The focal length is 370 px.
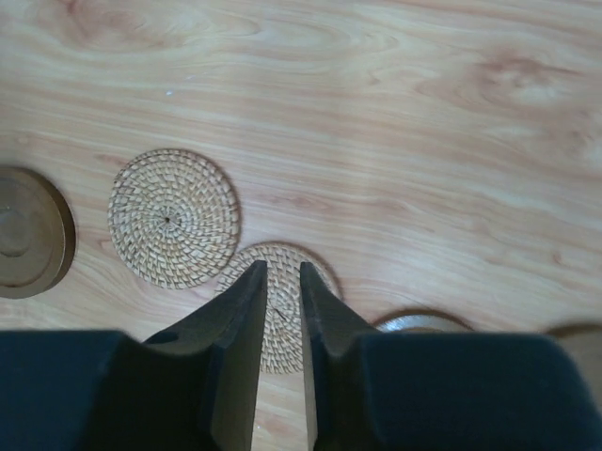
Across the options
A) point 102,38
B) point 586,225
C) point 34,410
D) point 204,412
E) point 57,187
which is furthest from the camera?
point 57,187

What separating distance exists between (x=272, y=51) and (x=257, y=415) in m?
0.277

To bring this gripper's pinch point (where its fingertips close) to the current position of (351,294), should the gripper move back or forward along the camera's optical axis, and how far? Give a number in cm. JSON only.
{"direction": "forward", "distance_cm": 11.7}

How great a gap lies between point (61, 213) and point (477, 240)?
1.028 feet

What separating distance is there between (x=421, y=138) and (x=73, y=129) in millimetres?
264

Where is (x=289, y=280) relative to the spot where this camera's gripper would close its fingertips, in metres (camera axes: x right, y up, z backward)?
(0.000, -0.022, -0.118)

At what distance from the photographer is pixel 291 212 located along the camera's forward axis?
266 millimetres

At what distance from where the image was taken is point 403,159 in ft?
0.815

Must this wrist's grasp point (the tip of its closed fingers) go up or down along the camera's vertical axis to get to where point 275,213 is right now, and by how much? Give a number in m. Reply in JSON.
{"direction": "up", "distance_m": 0.026}

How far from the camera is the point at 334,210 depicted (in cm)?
26.1

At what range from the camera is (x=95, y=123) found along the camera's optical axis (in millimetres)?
282

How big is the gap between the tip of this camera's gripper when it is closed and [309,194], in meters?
0.121

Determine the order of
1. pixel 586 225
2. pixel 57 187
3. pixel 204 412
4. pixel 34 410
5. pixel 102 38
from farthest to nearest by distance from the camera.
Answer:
1. pixel 57 187
2. pixel 102 38
3. pixel 586 225
4. pixel 204 412
5. pixel 34 410

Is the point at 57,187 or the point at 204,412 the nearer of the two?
the point at 204,412

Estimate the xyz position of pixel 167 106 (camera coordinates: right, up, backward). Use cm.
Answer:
(-9.7, 8.7, -27.1)

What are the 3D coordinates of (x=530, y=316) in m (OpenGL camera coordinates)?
(0.159, -0.064, -0.247)

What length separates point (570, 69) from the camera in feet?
0.740

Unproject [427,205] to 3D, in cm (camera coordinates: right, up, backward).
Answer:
(8.8, 1.2, -25.0)

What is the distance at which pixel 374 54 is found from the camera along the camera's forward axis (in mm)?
243

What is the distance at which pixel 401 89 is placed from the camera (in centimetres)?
24.3

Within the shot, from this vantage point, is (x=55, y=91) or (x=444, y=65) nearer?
(x=444, y=65)

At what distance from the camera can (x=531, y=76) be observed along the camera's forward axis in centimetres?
23.0

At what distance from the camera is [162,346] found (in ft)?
0.212

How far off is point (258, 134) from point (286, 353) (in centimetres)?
16.3

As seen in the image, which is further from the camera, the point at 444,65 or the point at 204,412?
the point at 444,65

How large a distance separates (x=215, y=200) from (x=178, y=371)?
8.95 inches

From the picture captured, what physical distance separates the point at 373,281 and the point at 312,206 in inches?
2.73
